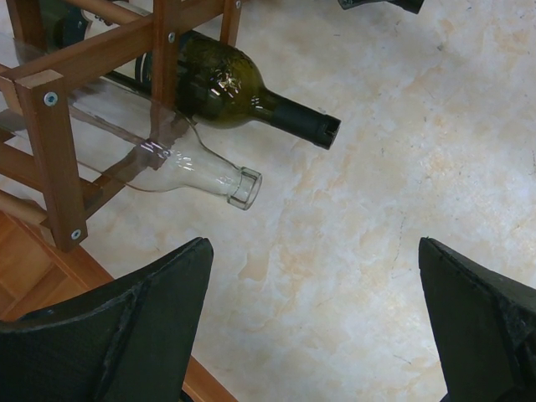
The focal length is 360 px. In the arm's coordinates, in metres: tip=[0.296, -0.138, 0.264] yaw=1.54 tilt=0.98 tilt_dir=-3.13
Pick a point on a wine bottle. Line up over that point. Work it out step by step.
Wine bottle: pixel (224, 96)
Going straight down, the gripper lands at: (327, 244)
Offset right in the picture ≈ -0.086 m
Offset up in the picture ≈ 0.125 m
Picture right, in the arm's axes = (cos(yaw), sin(yaw)) = (cos(1.54), sin(1.54)) = (0.031, 1.000)
Picture up, in the arm's axes = (-sin(yaw), cos(yaw)) = (-1.000, 0.031)
Move = offset right * picture right + offset up * picture up = -0.086 * (0.031, 1.000) + 0.125 * (-1.000, 0.031) = (-0.128, -0.082) m
New position = tip + move = (0.296, -0.138) + (-0.128, -0.082) = (0.168, -0.220) m
Length of the move = sqrt((-0.128)^2 + (-0.082)^2) = 0.152 m
Already lined up (within 0.02 m)? 0.152 >= 0.02, so no
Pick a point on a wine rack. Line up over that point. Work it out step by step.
Wine rack: pixel (34, 84)
Going straight down, the gripper lands at: (327, 244)
Offset right in the picture ≈ -0.134 m
Offset up in the picture ≈ 0.076 m
Picture right, in the arm's axes = (cos(yaw), sin(yaw)) = (cos(1.54), sin(1.54)) = (0.031, 1.000)
Picture up, in the arm's axes = (-sin(yaw), cos(yaw)) = (-1.000, 0.031)
Move = offset right * picture right + offset up * picture up = -0.134 * (0.031, 1.000) + 0.076 * (-1.000, 0.031) = (-0.080, -0.132) m
New position = tip + move = (0.296, -0.138) + (-0.080, -0.132) = (0.216, -0.270) m
Length of the move = sqrt((-0.080)^2 + (-0.132)^2) = 0.154 m
Already lined up (within 0.02 m)? 0.154 >= 0.02, so no
